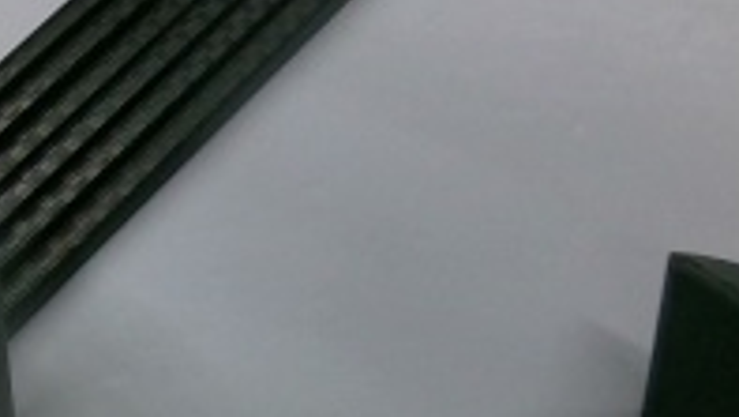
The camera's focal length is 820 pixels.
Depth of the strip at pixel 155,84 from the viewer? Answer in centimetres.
12.2 cm
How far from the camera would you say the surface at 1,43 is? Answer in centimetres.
12.7 cm
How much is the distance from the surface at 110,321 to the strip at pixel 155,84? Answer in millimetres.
38 mm
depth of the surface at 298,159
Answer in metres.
0.121 m
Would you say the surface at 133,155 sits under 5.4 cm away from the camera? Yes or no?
no
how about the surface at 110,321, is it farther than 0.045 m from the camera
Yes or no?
yes
